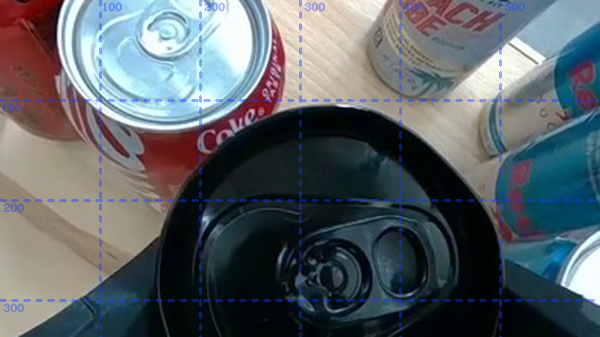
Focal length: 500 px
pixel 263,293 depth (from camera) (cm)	7.9
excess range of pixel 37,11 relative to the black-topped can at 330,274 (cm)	6.2
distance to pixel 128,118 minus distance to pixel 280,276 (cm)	4.2
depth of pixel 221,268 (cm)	7.9
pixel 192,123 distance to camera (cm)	12.4
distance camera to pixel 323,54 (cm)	27.3
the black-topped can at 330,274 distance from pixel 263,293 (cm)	1.1
